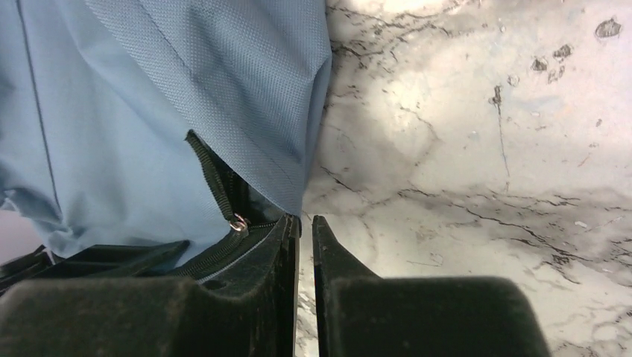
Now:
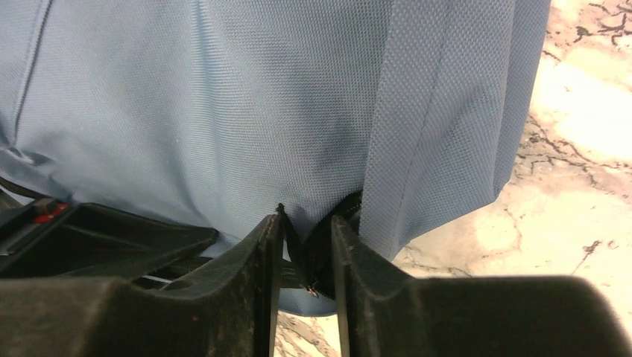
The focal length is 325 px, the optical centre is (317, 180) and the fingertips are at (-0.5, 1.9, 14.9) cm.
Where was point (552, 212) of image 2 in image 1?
[438, 84]
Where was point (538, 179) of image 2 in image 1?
[405, 63]
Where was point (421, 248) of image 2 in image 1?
[367, 186]
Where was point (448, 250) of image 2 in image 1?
[386, 175]
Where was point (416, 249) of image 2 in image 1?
[364, 189]
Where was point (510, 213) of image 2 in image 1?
[407, 109]
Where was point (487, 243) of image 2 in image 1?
[409, 150]
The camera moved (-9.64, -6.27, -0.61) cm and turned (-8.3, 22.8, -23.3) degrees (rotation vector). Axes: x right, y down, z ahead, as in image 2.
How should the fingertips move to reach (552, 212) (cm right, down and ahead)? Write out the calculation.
Same point in image 1: (438, 84)
Lens distortion: small
With the camera's turn undone = (438, 84) rotated by (8.3, -22.8, 23.3) degrees = (344, 71)
Shift in x = 344 - 552 = -208 px
Pixels from centre = 344 - 317 = 27 px
Depth = (focal length * move right - pixels from centre * move ahead) / shift = (325 * (-9.64) - 27 * (-0.61)) / (-208) = (-3133 - (-16.47)) / (-208) = -3116.53 / (-208) = 15.0 cm
Right of the camera ~ 11.0 cm
Down from the camera ~ 1.5 cm
From the fingertips = (right, down, depth) - fingertips = (11.0, 1.5, 15.0) - (-0.5, 1.9, 14.9) = (11.5, -0.4, 0.1) cm
Between the fingers? no
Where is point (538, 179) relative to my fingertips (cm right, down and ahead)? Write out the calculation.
Same point in image 1: (405, 63)
Lens distortion: small
With the camera's turn undone = (405, 63) rotated by (8.3, -22.8, 23.3) degrees = (327, 35)
Shift in x = 327 - 538 = -211 px
Pixels from centre = 327 - 317 = 10 px
Depth = (focal length * move right - pixels from centre * move ahead) / shift = (325 * (-9.64) - 10 * (-0.61)) / (-211) = (-3133 - (-6.1)) / (-211) = -3126.9 / (-211) = 14.8 cm
Right of the camera = (x - centre x) * depth / focal length = (538 - 317) * 14.8 / 325 = 10.1 cm
Down from the camera = (y - centre y) * depth / focal length = (179 - 180) * 14.8 / 325 = 0.0 cm
From the fingertips = (right, down, depth) - fingertips = (10.1, 0.0, 14.8) - (-0.5, 1.9, 14.9) = (10.6, -1.9, -0.1) cm
Between the fingers? no
